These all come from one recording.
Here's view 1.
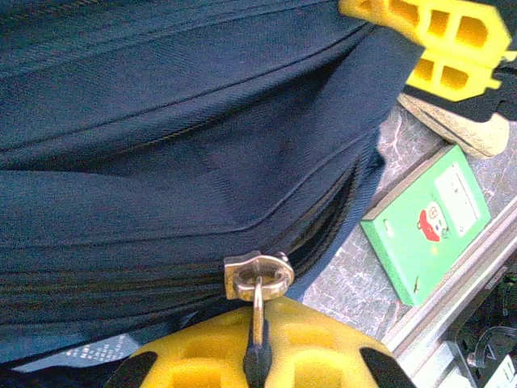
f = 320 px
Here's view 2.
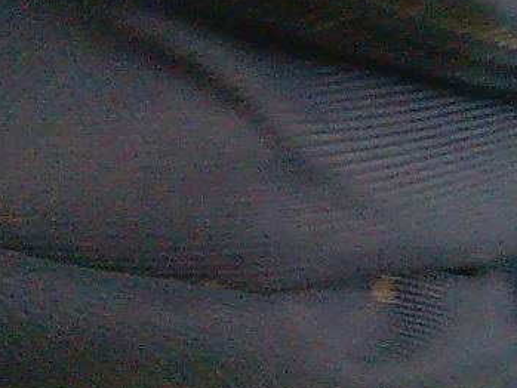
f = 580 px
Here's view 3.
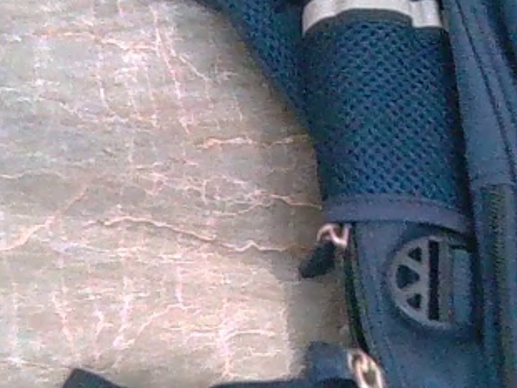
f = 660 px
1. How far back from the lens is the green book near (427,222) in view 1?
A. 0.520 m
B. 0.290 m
B
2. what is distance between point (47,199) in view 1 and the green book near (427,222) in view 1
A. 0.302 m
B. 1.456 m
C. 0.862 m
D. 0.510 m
A
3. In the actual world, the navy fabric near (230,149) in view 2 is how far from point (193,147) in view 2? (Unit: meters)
0.004 m
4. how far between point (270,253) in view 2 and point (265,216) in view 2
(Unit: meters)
0.005 m
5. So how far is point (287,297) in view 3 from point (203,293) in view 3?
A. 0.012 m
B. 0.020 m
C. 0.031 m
C
